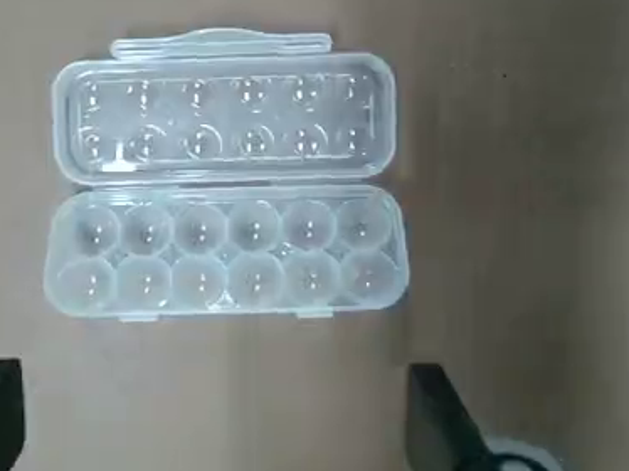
How much more must the gripper move forward for its fingers to be level with the carton @ x=226, y=180? Roughly is fine.
44 centimetres
